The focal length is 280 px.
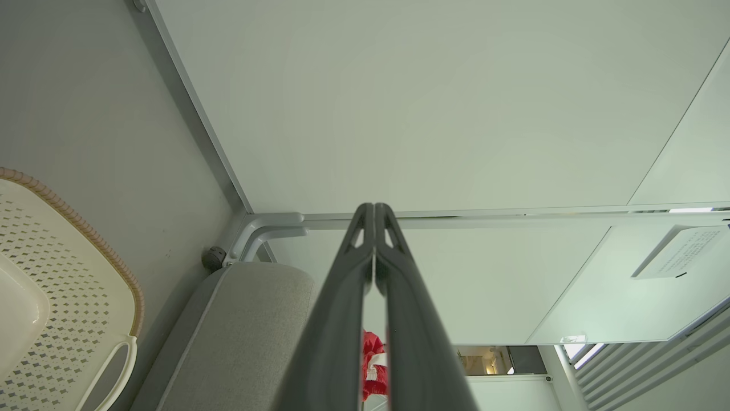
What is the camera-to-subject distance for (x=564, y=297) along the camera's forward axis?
1.11m

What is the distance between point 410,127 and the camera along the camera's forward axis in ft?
2.18

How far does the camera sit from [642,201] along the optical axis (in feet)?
2.55

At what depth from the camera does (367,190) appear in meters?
0.80

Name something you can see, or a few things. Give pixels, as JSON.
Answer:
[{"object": "clothing", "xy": [374, 366]}]

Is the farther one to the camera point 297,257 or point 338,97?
point 297,257

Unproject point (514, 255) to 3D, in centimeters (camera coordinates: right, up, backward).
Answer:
(51.1, -20.3, -95.3)

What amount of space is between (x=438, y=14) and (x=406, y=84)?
5.49 inches

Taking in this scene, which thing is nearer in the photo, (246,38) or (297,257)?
(246,38)

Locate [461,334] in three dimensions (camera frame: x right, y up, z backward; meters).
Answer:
(0.471, -0.680, -1.359)

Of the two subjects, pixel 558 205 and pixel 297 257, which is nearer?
pixel 558 205

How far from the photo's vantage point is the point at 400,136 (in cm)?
68.2

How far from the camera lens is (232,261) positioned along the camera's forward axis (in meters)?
0.78

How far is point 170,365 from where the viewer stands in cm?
51.5

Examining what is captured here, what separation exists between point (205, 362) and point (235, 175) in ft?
1.52

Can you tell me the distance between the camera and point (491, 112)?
2.073 feet

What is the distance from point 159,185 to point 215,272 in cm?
24.3

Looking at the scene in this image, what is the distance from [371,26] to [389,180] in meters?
0.38
